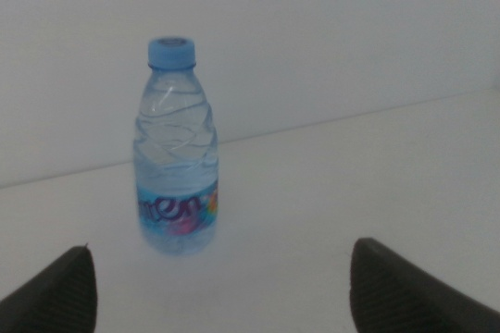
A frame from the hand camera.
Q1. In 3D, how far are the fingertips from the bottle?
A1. About 179mm.

